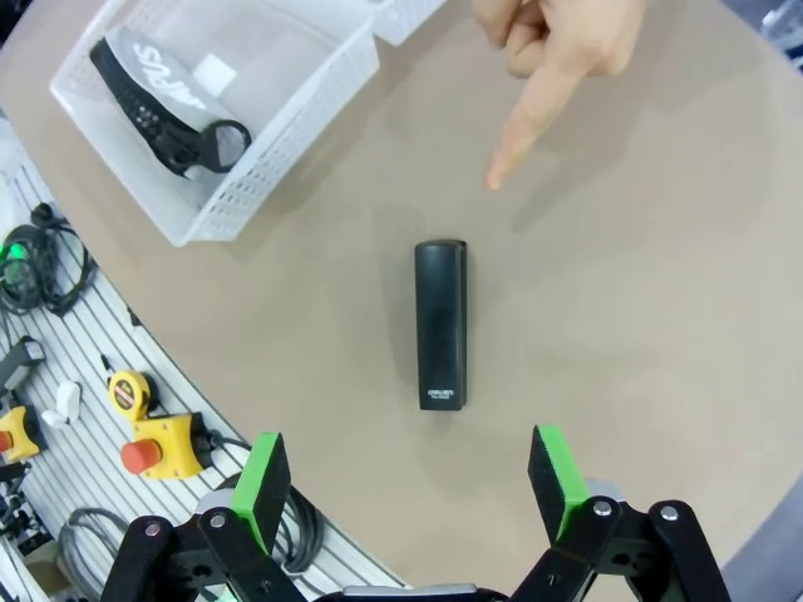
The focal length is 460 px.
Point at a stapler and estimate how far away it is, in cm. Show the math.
Location: (442, 324)
Edges: (441, 240), (441, 410)
Apparent size = 410 - 240 = 170 px
Actual size ≈ 11.2 cm
Distance = focal length * actual size / apparent size = 460 * 11.2 / 170 = 30.3 cm
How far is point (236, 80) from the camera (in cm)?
36.2
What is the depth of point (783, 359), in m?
0.280
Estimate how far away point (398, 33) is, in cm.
32.0
